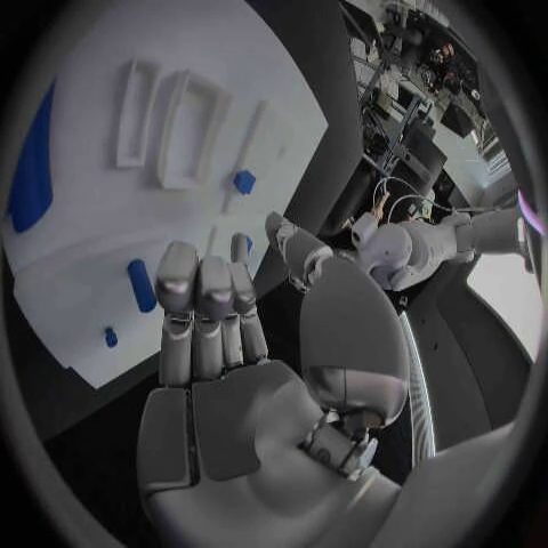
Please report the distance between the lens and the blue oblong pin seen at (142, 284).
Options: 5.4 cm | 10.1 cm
10.1 cm
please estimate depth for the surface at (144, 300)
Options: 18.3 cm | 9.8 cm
9.8 cm
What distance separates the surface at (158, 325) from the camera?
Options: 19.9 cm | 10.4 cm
19.9 cm
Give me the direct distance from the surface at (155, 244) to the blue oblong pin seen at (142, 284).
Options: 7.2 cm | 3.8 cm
3.8 cm
